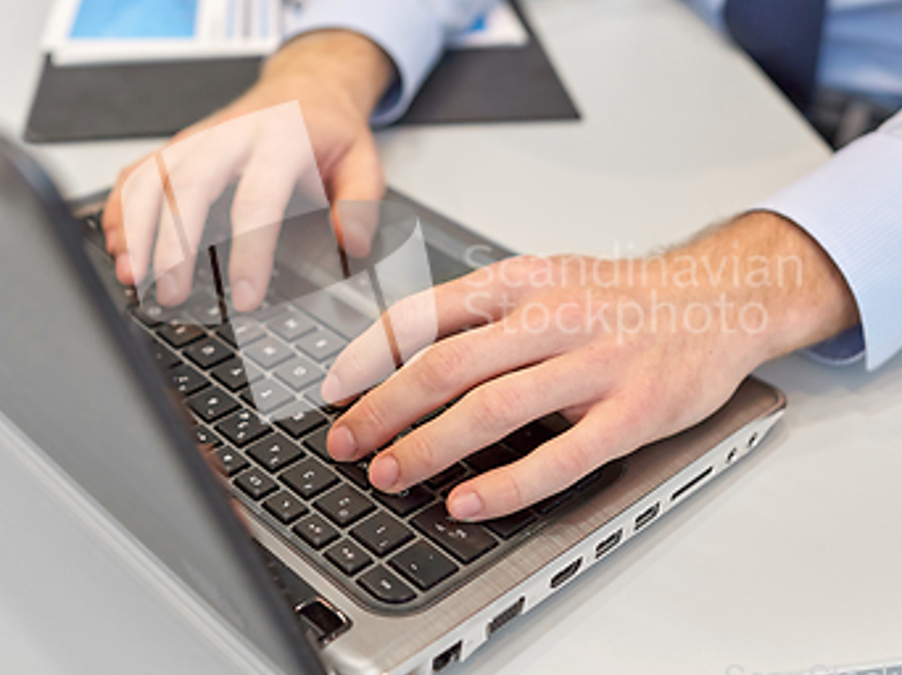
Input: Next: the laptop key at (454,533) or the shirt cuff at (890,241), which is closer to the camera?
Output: The laptop key is closest.
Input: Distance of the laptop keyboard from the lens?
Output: Somewhere near 542 mm.
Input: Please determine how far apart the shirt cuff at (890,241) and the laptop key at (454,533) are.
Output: Roughly 246 mm.
